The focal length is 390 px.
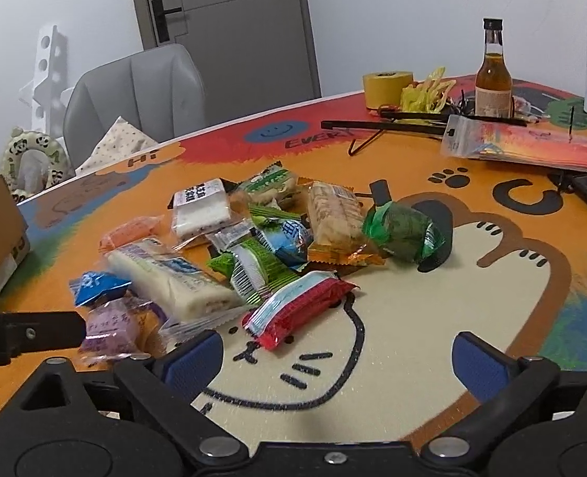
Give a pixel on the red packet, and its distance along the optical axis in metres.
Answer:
(298,309), 0.228 metres

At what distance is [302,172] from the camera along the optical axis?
42.2 centimetres

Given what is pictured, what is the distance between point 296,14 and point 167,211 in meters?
1.871

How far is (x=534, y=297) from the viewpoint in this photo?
0.692 ft

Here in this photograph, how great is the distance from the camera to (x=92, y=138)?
1.065 m

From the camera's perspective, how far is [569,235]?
0.251 meters

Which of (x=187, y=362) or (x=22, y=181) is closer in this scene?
(x=187, y=362)

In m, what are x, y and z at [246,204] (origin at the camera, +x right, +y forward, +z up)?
(-0.042, 0.348, 0.030)

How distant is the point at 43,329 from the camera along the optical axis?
147 mm

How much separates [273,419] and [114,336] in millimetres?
110

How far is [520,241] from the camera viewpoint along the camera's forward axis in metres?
0.258

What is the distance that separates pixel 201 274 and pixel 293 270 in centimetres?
6.2

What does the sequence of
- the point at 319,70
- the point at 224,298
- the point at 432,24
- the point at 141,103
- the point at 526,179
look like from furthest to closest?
the point at 319,70, the point at 141,103, the point at 432,24, the point at 526,179, the point at 224,298

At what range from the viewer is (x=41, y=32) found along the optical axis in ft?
4.823

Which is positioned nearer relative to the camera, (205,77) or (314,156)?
(314,156)

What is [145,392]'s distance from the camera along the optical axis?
75mm

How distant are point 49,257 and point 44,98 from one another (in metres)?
1.684

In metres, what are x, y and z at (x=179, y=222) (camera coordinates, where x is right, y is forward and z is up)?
(-0.100, 0.334, 0.014)
